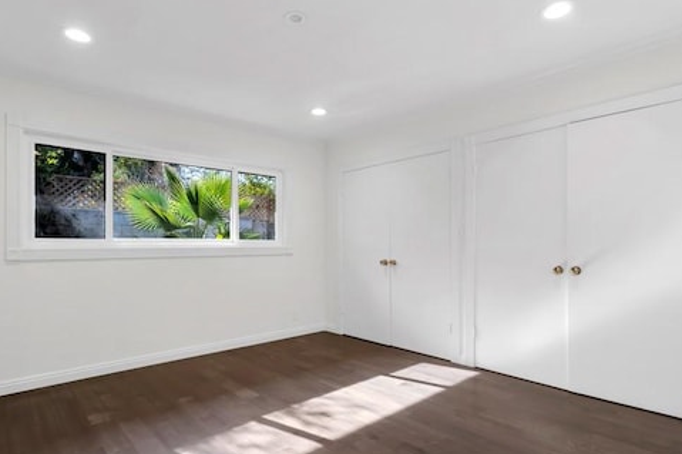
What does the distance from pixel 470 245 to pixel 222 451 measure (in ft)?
8.69

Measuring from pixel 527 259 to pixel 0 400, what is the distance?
426cm

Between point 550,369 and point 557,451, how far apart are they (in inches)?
44.0

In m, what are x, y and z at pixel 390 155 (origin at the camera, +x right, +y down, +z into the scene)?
(0.56, -0.79, 4.45)

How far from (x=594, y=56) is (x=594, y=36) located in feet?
0.99

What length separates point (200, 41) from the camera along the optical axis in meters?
2.67

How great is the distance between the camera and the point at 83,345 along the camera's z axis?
3364 millimetres

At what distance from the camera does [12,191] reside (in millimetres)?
3086

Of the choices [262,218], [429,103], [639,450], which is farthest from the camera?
[262,218]

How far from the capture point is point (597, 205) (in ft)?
9.62

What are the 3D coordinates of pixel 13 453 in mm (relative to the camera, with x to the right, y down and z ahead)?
(-1841, 1276, 2156)

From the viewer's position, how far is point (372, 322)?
4632 millimetres

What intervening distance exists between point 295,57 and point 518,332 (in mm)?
2863

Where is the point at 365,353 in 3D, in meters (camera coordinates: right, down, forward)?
(0.26, 1.36, 4.14)

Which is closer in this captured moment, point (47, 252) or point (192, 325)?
point (47, 252)

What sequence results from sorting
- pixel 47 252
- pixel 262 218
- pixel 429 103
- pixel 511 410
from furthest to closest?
pixel 262 218, pixel 429 103, pixel 47 252, pixel 511 410

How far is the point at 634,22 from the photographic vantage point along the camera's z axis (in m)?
2.48

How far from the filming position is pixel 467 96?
3.69 metres

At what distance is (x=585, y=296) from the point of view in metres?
2.97

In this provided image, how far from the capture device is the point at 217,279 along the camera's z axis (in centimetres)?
425

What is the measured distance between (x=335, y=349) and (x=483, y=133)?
2.68 meters

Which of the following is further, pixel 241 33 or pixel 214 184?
pixel 214 184

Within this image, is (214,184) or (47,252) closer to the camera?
(47,252)
